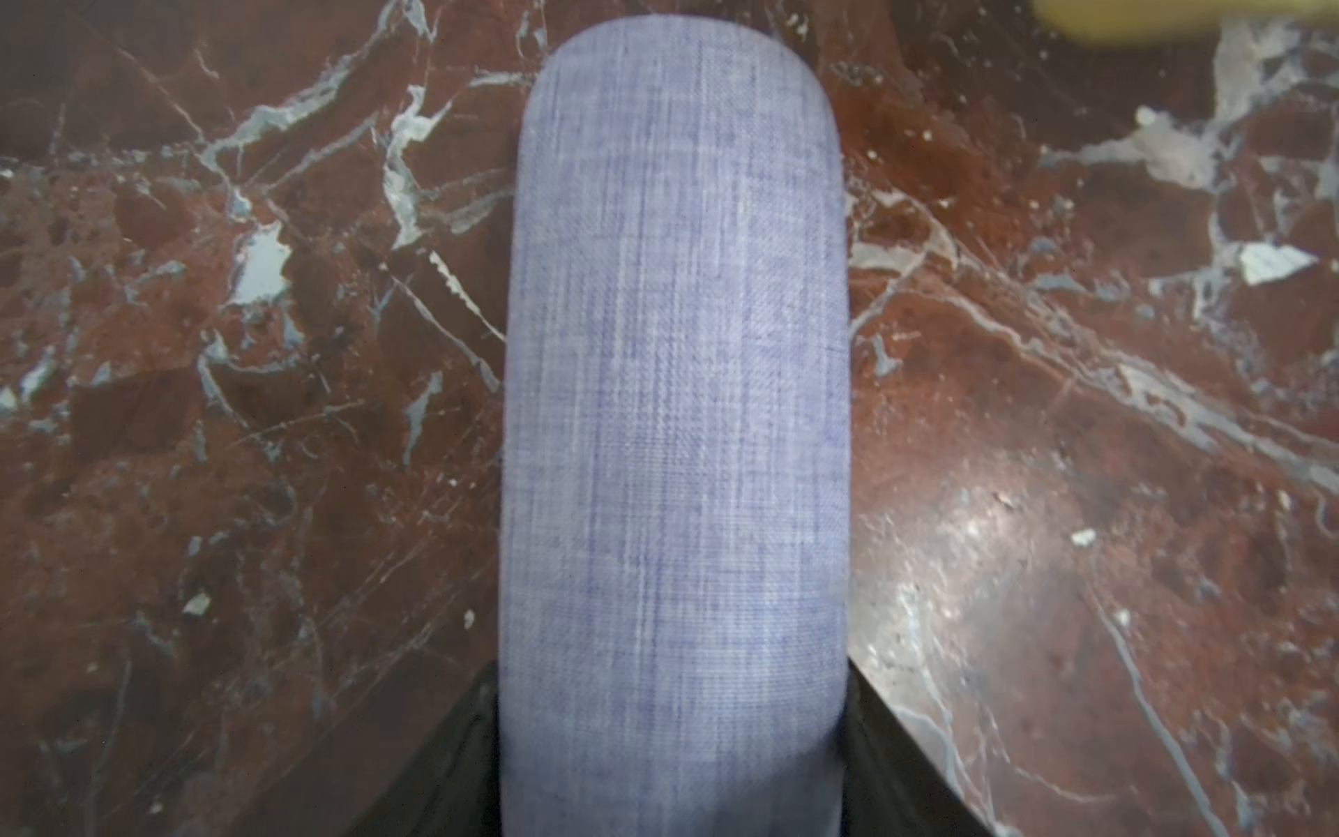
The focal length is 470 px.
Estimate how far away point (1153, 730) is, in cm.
10.0
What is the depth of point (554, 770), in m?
0.069
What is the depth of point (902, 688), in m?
0.103
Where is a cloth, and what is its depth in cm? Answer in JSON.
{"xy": [676, 443], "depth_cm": 7.0}
